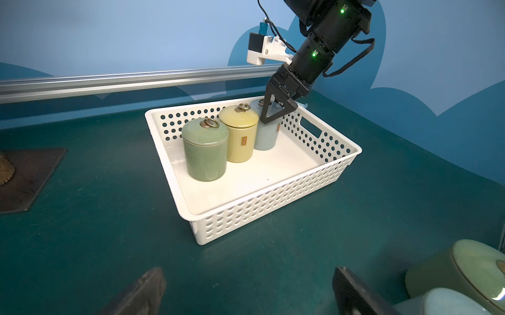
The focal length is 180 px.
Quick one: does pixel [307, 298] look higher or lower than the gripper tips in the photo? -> lower
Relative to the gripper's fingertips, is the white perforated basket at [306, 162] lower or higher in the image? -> higher
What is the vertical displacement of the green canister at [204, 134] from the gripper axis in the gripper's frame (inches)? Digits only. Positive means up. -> +0.4
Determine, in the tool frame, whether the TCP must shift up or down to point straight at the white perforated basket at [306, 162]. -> down
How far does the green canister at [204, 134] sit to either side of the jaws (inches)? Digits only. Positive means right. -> -2.8
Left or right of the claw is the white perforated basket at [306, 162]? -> right
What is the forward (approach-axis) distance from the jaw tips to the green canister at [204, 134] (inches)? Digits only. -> 8.5
